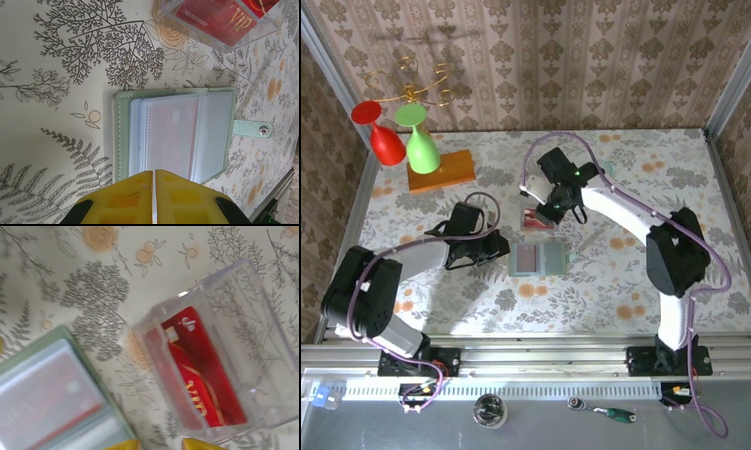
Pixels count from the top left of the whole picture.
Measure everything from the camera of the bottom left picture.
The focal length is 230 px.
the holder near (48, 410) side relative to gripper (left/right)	Left.
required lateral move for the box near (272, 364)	Right.
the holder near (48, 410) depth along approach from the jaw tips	3.2 inches.
